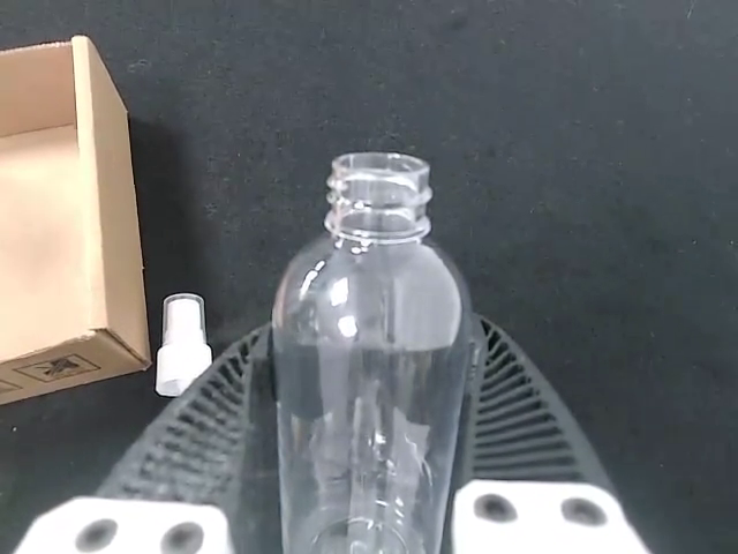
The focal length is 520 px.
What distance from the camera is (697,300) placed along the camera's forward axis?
0.806ft

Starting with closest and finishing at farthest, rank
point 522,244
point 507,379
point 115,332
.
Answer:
1. point 507,379
2. point 115,332
3. point 522,244

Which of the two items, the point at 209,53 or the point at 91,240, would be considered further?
the point at 209,53

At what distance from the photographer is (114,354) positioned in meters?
0.21

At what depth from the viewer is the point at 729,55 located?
0.32 meters

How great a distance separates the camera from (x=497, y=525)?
0.07m

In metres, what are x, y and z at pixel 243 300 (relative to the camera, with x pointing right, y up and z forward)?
(-0.056, -0.015, 0.249)

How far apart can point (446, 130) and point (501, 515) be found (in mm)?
244

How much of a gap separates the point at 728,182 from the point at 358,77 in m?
0.21

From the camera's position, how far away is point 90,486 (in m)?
0.21

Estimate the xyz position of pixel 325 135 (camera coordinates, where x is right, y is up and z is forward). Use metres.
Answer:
(-0.020, 0.074, 0.291)

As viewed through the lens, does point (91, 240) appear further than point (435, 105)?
No

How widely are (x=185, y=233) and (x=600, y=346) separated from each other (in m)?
0.21

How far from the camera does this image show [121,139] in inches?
10.59

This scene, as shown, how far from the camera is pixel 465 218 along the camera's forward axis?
0.876 feet

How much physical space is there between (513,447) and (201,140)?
253 mm

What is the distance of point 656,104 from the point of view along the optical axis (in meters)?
0.30

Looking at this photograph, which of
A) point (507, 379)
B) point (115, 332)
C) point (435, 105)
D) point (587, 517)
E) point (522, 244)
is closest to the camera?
point (587, 517)

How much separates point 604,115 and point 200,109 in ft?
0.75

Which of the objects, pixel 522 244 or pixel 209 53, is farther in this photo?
pixel 209 53

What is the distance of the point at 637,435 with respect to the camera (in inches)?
8.67

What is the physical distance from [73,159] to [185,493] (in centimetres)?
25.8

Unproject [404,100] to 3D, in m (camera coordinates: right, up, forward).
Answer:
(0.024, 0.097, 0.300)
